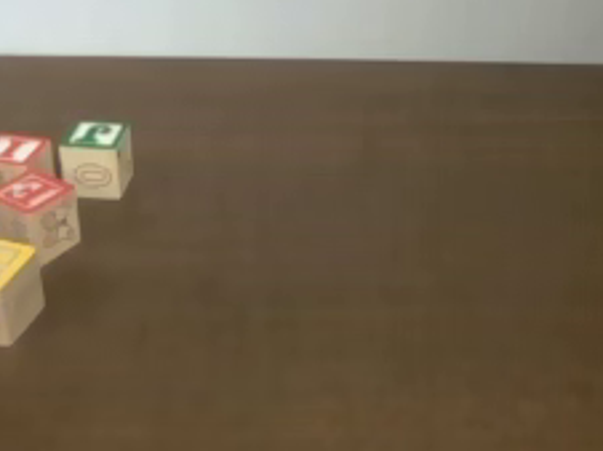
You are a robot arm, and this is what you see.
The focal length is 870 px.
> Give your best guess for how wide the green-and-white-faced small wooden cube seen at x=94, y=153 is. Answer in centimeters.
Around 4 cm.
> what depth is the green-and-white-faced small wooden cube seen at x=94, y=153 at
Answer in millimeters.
Around 447 mm.
